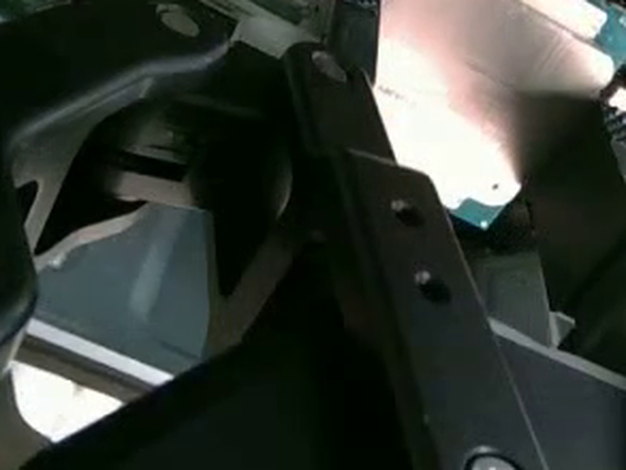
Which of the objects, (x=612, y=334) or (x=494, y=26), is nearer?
(x=612, y=334)

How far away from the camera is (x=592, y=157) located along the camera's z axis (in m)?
0.14

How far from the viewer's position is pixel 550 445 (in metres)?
0.08

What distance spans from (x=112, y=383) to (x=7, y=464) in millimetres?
208

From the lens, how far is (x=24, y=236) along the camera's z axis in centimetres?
7.2

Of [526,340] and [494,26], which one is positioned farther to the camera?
[494,26]

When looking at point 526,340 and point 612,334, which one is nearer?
point 526,340

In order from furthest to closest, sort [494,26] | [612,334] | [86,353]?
1. [86,353]
2. [494,26]
3. [612,334]

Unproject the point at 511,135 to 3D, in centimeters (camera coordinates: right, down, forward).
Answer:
(3.6, -1.8, 14.9)

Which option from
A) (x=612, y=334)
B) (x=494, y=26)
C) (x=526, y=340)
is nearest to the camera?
(x=526, y=340)

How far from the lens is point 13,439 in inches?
2.71

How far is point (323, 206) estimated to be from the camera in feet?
0.29

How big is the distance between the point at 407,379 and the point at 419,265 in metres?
0.01

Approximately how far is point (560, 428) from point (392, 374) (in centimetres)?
2.2

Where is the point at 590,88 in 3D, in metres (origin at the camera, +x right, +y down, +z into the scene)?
(0.048, -0.025, 0.142)

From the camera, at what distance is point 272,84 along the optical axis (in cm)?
11.2

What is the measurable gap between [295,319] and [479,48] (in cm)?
7.6

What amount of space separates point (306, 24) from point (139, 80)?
0.26 metres

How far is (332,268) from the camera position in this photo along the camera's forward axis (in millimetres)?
84

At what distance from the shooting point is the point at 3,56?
88mm

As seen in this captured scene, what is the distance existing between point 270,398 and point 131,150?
4.4 cm

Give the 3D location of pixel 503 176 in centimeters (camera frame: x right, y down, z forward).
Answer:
(3.5, -1.1, 15.5)

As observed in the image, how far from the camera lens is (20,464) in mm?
68
